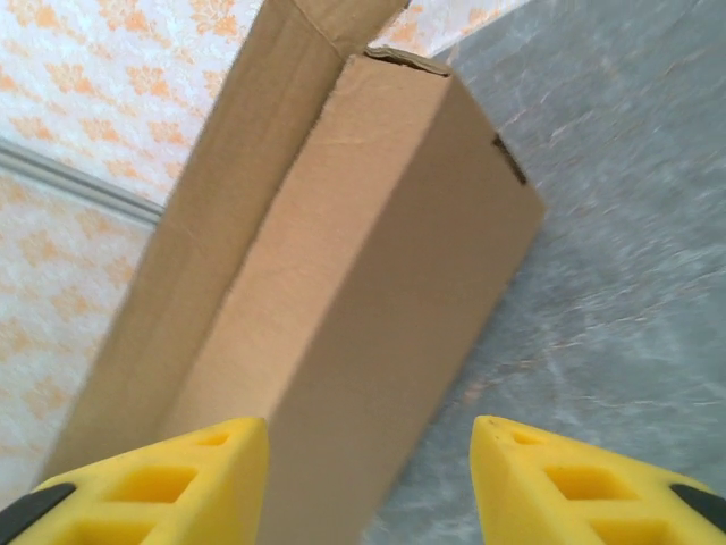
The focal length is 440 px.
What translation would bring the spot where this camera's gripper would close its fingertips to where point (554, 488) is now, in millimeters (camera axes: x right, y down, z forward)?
(27, -3, -30)

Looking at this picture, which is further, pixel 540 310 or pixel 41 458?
pixel 41 458

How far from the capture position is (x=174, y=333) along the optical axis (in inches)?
7.45

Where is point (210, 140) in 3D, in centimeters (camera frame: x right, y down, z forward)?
(-5.8, -4.8, 16.3)

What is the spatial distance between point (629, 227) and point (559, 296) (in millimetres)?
63

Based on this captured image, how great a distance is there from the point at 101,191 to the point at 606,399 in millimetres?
784

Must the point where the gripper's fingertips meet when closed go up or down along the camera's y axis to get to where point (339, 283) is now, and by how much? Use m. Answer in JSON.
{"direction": "up", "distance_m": 0.029}

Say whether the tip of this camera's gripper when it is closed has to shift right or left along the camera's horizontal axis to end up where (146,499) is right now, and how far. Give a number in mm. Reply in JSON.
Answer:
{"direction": "left", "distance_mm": 37}

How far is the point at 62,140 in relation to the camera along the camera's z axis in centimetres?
64.7

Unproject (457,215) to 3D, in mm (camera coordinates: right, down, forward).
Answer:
(44, -26, 219)

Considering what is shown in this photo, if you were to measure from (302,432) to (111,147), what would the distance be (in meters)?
0.63

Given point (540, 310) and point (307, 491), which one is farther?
point (540, 310)

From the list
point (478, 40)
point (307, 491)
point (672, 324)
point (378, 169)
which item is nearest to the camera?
point (378, 169)

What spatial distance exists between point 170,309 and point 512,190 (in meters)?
0.18

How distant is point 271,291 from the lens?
0.634 ft

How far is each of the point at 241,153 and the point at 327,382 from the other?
107 mm

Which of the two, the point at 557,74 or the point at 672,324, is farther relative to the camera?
the point at 557,74

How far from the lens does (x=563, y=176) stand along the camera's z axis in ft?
1.08

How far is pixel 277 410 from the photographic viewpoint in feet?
0.62

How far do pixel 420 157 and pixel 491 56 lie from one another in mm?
296

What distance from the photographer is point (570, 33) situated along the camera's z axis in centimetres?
36.4

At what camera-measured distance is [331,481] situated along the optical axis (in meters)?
0.25

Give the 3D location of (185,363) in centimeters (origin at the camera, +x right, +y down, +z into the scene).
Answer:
(-8.3, 4.3, 20.1)

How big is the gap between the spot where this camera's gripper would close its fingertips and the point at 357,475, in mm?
204

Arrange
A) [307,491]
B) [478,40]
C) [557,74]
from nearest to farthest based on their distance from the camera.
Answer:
1. [307,491]
2. [557,74]
3. [478,40]

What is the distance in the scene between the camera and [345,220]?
0.598 ft

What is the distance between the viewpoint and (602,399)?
0.27m
